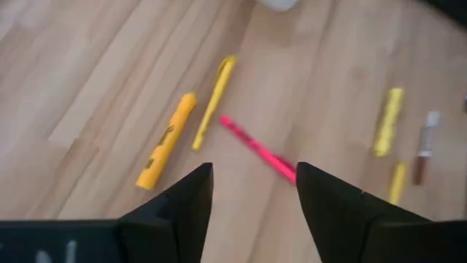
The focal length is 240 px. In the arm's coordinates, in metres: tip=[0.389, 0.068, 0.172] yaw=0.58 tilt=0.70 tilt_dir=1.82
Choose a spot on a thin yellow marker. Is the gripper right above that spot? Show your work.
Thin yellow marker: at (224, 71)
Spot straight below the gripper: (204, 194)
Error right in the image ≈ 0.017 m
Error up in the image ≈ 0.154 m
Image right, in the arm's axes = (cos(yaw), sin(yaw)) = (cos(0.58), sin(0.58)) = (0.836, 0.548)
Image up, in the arm's axes = (-sin(yaw), cos(yaw)) = (-0.548, 0.836)
Move = error right * image right + error up * image up = 0.017 * (0.836, 0.548) + 0.154 * (-0.548, 0.836) = (-0.070, 0.138) m
Goal = tip + move = (0.389, 0.068) + (-0.070, 0.138) = (0.319, 0.206) m
Distance to move = sqrt((-0.070)^2 + 0.138^2) = 0.155 m
Lined up (within 0.02 m)? 0.155 >= 0.02, so no
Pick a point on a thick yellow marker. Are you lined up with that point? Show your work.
Thick yellow marker: at (149, 174)
Spot straight below the gripper: (204, 194)
Error right in the image ≈ -0.061 m
Error up in the image ≈ 0.018 m
Image right, in the arm's axes = (cos(yaw), sin(yaw)) = (cos(0.58), sin(0.58)) = (0.836, 0.548)
Image up, in the arm's axes = (-sin(yaw), cos(yaw)) = (-0.548, 0.836)
Move = error right * image right + error up * image up = -0.061 * (0.836, 0.548) + 0.018 * (-0.548, 0.836) = (-0.061, -0.018) m
Goal = tip + move = (0.389, 0.068) + (-0.061, -0.018) = (0.328, 0.050) m
Distance to move = sqrt((-0.061)^2 + (-0.018)^2) = 0.064 m
Lined up (within 0.02 m)? 0.064 >= 0.02, so no
